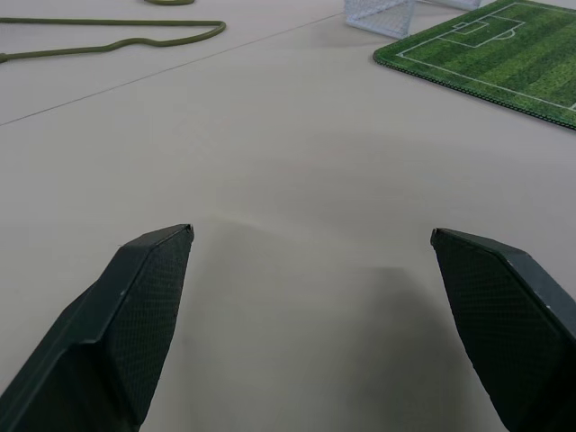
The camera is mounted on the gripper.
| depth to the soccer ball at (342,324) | No soccer ball visible. |
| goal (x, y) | (382,13) |
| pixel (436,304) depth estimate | 0.102 metres. |
